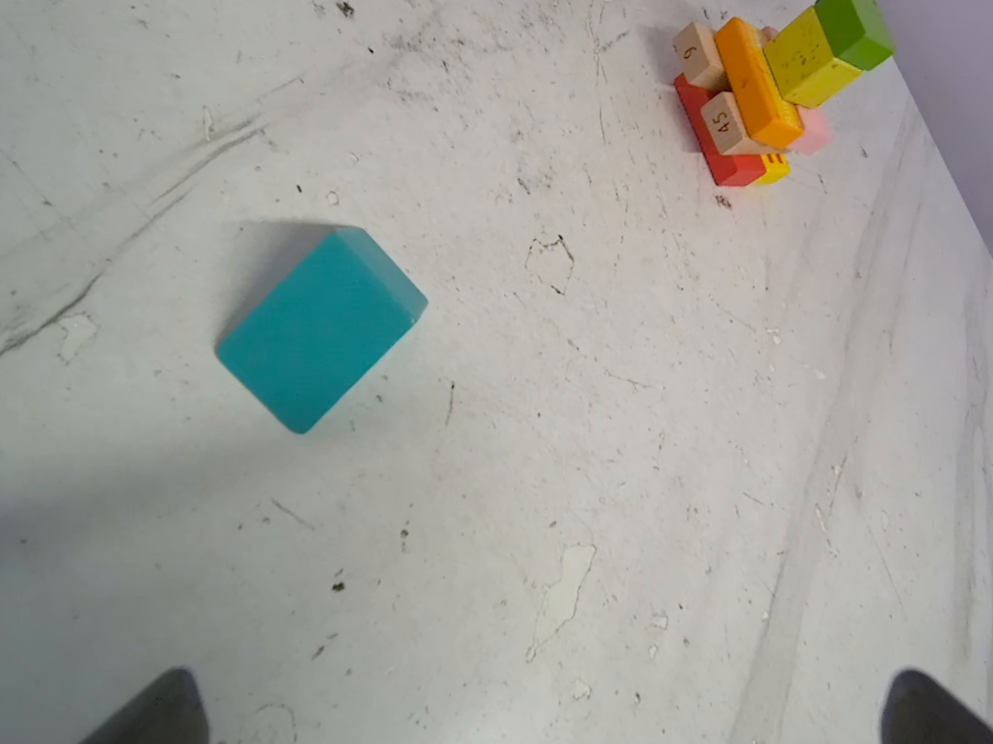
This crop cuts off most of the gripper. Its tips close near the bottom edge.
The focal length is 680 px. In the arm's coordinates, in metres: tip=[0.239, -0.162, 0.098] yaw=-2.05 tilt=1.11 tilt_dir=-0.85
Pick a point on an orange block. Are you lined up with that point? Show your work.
Orange block: at (772, 120)
Spot straight below the gripper: (322, 728)
Offset right in the picture ≈ 0.159 m
Offset up in the picture ≈ 0.234 m
Picture right, in the arm's axes = (cos(yaw), sin(yaw)) = (cos(-2.05), sin(-2.05)) = (-0.461, -0.887)
Picture up, in the arm's axes = (-sin(yaw), cos(yaw)) = (0.887, -0.461)
Move = offset right * picture right + offset up * picture up = 0.159 * (-0.461, -0.887) + 0.234 * (0.887, -0.461) = (0.134, -0.249) m
Goal = tip + move = (0.239, -0.162) + (0.134, -0.249) = (0.373, -0.411) m
Distance to move = sqrt(0.134^2 + (-0.249)^2) = 0.283 m
Lined up (within 0.02 m)? 0.283 >= 0.02, so no
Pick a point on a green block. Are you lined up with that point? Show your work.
Green block: at (845, 7)
Spot straight below the gripper: (322, 728)
Offset right in the picture ≈ 0.162 m
Offset up in the picture ≈ 0.263 m
Picture right, in the arm's axes = (cos(yaw), sin(yaw)) = (cos(-2.05), sin(-2.05)) = (-0.461, -0.887)
Picture up, in the arm's axes = (-sin(yaw), cos(yaw)) = (0.887, -0.461)
Move = offset right * picture right + offset up * picture up = 0.162 * (-0.461, -0.887) + 0.263 * (0.887, -0.461) = (0.159, -0.265) m
Goal = tip + move = (0.239, -0.162) + (0.159, -0.265) = (0.398, -0.427) m
Distance to move = sqrt(0.159^2 + (-0.265)^2) = 0.309 m
Lined up (within 0.02 m)? 0.309 >= 0.02, so no
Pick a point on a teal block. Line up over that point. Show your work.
Teal block: at (344, 307)
Spot straight below the gripper: (322, 728)
Offset right in the picture ≈ -0.018 m, ignoring height (the point only appears right of the landing spot because of the viewpoint)
Offset up in the picture ≈ 0.084 m
Picture right, in the arm's axes = (cos(yaw), sin(yaw)) = (cos(-2.05), sin(-2.05)) = (-0.461, -0.887)
Picture up, in the arm's axes = (-sin(yaw), cos(yaw)) = (0.887, -0.461)
Move = offset right * picture right + offset up * picture up = -0.018 * (-0.461, -0.887) + 0.084 * (0.887, -0.461) = (0.083, -0.023) m
Goal = tip + move = (0.239, -0.162) + (0.083, -0.023) = (0.322, -0.185) m
Distance to move = sqrt(0.083^2 + (-0.023)^2) = 0.086 m
Already lined up (within 0.02 m)? 0.086 >= 0.02, so no
